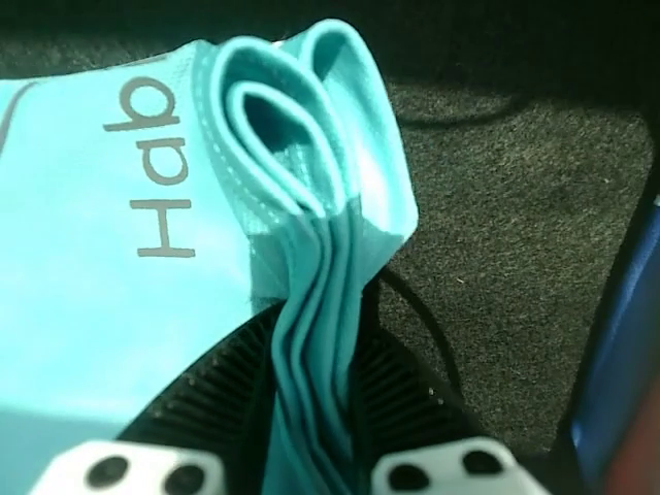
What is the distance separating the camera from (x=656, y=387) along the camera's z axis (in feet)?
0.437

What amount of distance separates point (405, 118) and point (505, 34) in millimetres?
38

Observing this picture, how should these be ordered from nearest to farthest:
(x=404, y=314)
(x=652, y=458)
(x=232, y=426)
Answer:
(x=232, y=426)
(x=652, y=458)
(x=404, y=314)

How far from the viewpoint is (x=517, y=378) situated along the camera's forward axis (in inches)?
6.75

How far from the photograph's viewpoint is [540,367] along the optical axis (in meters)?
0.170

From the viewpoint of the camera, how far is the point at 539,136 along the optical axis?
151mm

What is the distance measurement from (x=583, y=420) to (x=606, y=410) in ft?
0.044

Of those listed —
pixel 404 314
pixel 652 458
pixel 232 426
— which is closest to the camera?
pixel 232 426

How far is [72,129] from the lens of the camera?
0.132 meters

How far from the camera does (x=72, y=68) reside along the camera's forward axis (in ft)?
0.505

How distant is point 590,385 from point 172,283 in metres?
0.143

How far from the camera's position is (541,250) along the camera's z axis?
0.160 m

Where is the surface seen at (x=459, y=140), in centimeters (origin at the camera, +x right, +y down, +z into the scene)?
(4.4, -3.3, 15.3)

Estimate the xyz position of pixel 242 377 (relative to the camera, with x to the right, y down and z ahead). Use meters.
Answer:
(-0.018, 0.030, 0.101)

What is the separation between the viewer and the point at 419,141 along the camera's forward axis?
0.505 ft

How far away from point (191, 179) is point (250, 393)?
2.46 inches

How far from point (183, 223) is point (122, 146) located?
2.7 cm

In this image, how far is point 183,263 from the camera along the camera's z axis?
13.1 cm

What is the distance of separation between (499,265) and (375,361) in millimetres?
74

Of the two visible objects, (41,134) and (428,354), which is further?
(428,354)

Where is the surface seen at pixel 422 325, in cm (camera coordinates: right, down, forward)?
(3.5, 3.1, 16.9)

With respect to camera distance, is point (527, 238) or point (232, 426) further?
point (527, 238)

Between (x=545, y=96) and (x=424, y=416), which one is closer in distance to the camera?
(x=424, y=416)
